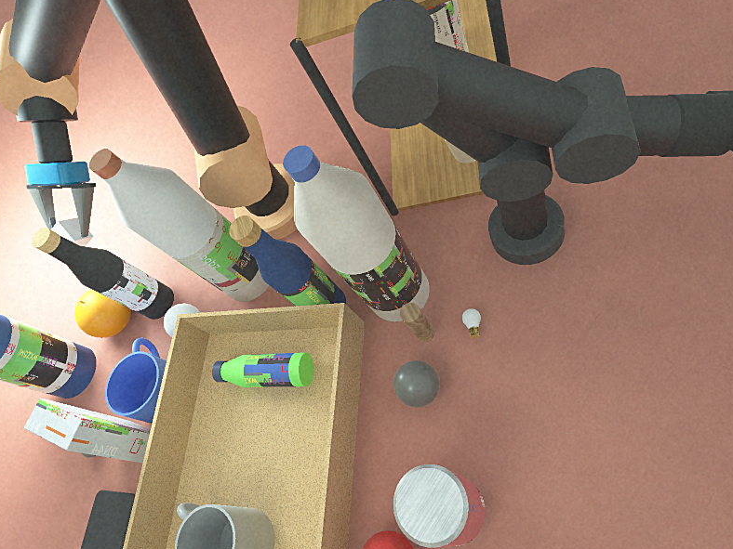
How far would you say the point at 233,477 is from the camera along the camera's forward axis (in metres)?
0.71

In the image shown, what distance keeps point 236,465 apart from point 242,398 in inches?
3.59

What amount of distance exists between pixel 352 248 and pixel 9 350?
542 millimetres

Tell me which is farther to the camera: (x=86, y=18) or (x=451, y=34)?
(x=451, y=34)

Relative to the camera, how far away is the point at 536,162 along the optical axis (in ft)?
1.68

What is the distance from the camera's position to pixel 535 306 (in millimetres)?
668

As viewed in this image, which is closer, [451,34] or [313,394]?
[313,394]

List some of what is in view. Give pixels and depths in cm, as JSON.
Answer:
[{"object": "bottle", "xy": [266, 370], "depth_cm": 70.9}, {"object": "ball", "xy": [416, 384], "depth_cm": 62.2}, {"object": "mug", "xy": [136, 383], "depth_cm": 80.2}]

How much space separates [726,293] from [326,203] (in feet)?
1.51

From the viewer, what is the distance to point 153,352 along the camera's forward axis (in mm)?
816

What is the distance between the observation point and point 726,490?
52.5 cm

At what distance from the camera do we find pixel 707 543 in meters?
0.51

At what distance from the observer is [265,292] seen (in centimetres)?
82.4

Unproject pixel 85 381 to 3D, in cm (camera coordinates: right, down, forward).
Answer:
(-45.5, 17.3, 86.2)

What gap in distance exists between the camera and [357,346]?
2.325 feet

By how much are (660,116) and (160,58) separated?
506mm

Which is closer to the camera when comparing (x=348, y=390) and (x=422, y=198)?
(x=348, y=390)

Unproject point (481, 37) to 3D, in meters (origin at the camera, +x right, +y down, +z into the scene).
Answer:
(0.189, -0.390, 0.879)
